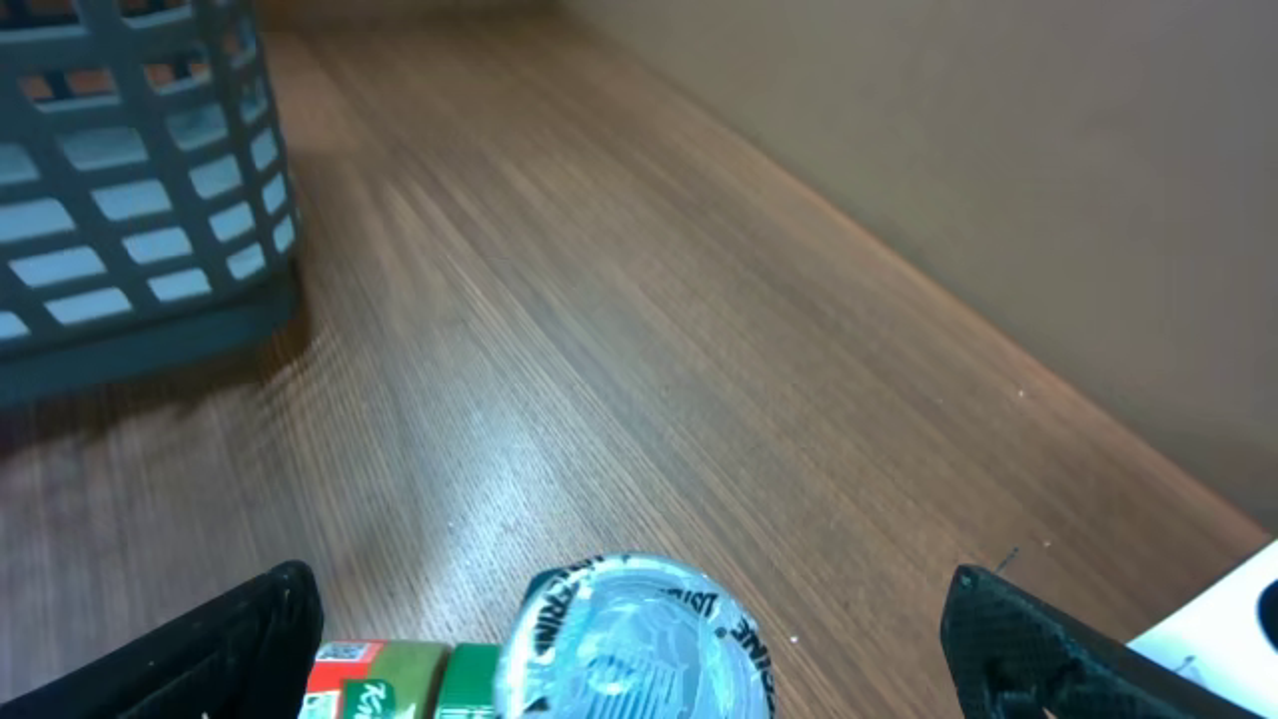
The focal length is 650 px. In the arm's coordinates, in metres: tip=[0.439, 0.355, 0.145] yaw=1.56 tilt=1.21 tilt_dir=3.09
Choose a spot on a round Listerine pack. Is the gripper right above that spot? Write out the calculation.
Round Listerine pack: pixel (636, 646)
Spot straight below the gripper: (631, 596)
Gap right in the picture ≈ -0.002 m
Gap up in the picture ≈ -0.013 m
Picture right, in the arm's axes = (cos(yaw), sin(yaw)) = (cos(1.56), sin(1.56)) = (0.011, 1.000)
Picture up, in the arm's axes = (-sin(yaw), cos(yaw)) = (-1.000, 0.011)
Move = gap right × picture right + gap up × picture up = -0.002 × (0.011, 1.000) + (-0.013) × (-1.000, 0.011) = (0.013, -0.002) m
New position = tip + move = (0.439, 0.355) + (0.013, -0.002) = (0.452, 0.353) m
Length of the move = √(0.013² + (-0.002)²) = 0.013 m
Lined up (within 0.02 m)? 0.013 < 0.02, so yes
